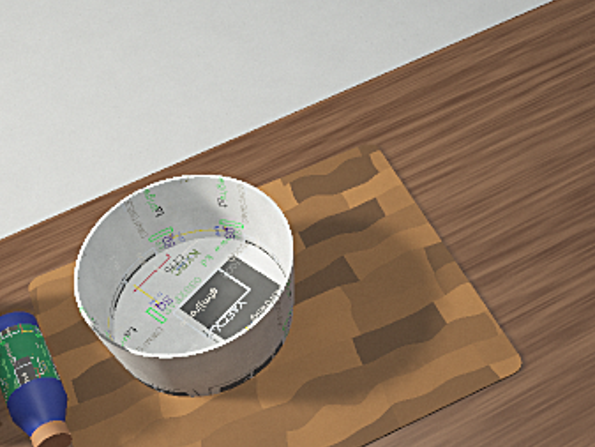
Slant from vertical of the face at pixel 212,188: 6 deg
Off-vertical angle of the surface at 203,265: 90 deg
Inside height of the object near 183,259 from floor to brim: 8.0 cm
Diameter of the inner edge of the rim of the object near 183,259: 18.4 cm
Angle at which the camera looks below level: 52 deg
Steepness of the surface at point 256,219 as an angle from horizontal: 83 deg
